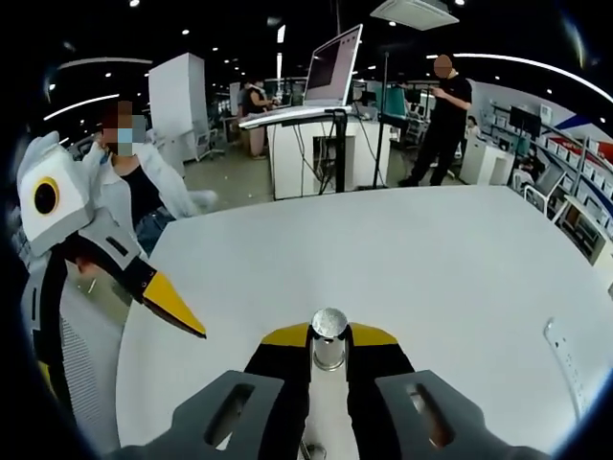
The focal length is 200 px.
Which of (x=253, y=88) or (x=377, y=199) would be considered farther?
(x=253, y=88)

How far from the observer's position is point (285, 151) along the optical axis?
66.85 inches

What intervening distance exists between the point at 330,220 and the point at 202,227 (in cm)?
23.8

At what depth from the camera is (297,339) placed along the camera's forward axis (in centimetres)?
9.3

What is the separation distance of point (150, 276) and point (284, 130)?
1757mm

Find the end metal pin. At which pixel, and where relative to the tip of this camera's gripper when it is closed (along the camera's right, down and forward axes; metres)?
(329,329), offset (0.002, -0.008, -0.018)

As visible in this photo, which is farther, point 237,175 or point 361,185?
point 237,175

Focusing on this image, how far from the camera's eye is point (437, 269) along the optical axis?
0.249 metres

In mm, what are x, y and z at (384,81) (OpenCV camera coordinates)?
(531, -1241, 1236)

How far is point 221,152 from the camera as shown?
3894 millimetres

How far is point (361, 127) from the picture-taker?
1.664m

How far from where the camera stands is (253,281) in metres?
0.241

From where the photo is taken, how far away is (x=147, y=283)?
9.0cm

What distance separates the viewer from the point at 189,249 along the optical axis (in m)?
0.287

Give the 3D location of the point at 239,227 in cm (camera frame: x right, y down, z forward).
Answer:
(-13.7, -1.3, 33.4)

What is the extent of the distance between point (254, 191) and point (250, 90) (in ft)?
5.849

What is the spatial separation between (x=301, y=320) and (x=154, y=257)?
0.928 ft

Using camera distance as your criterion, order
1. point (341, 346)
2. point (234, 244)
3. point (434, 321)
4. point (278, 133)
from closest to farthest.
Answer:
point (341, 346) < point (434, 321) < point (234, 244) < point (278, 133)
